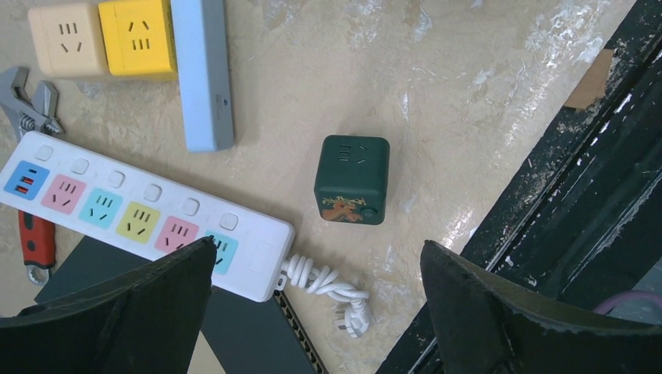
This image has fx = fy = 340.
### The spot at pixel (122,308) is how far from the camera?
roughly 80 millimetres

### The spot at pixel (207,65) — depth?
roughly 280 millimetres

### What distance is the spot at pixel (59,16) from the camera at?
roughly 269 millimetres

### From the camera, how far is the spot at pixel (100,51)?
roughly 276 millimetres

